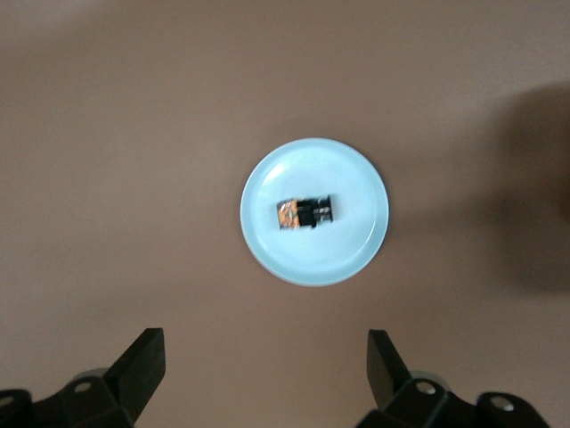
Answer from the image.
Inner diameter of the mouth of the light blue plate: 17.3 centimeters
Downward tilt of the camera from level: 79°
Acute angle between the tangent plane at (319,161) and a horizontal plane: 6°
